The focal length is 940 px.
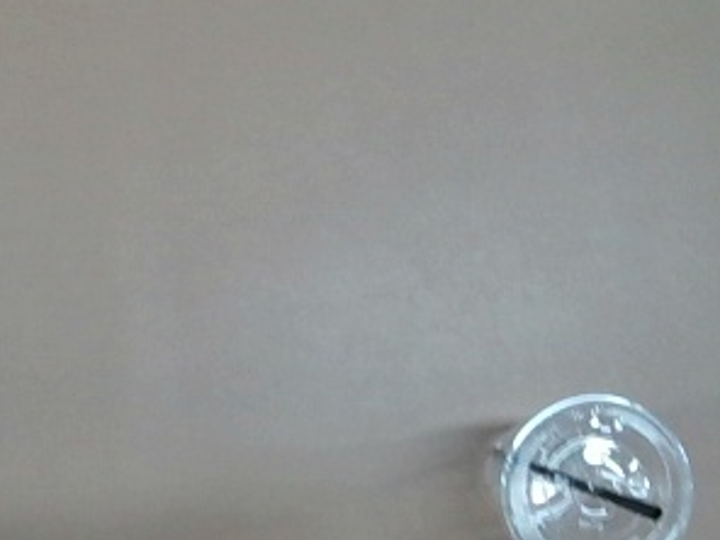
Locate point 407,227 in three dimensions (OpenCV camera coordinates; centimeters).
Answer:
(3.1, -2.7, 64.3)

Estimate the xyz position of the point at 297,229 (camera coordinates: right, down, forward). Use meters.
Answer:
(-0.042, -0.026, 0.639)

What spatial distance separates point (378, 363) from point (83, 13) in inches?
12.22

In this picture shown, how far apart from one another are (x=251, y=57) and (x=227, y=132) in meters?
0.054

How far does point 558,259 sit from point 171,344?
0.864 feet

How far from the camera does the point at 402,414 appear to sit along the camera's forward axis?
0.625m

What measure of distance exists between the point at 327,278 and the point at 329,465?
125 millimetres

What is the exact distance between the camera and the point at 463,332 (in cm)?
63.5

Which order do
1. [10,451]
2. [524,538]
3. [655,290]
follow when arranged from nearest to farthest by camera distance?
[524,538] < [10,451] < [655,290]

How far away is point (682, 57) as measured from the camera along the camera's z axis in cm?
66.9

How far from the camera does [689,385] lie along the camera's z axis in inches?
25.10

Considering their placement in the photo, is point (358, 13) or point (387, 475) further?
point (358, 13)

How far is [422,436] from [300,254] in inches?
5.75

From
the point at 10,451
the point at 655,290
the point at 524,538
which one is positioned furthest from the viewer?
the point at 655,290

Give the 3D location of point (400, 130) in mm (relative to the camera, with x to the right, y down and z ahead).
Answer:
(25, -91, 652)

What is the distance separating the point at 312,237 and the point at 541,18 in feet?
0.693

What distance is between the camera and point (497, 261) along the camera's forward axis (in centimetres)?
64.3

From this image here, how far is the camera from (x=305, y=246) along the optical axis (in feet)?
2.091

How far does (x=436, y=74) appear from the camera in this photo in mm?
659

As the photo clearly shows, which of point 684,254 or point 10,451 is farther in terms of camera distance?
point 684,254

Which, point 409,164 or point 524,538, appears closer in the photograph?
point 524,538

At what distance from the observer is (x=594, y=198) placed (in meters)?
0.652

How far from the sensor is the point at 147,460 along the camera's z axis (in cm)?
61.1
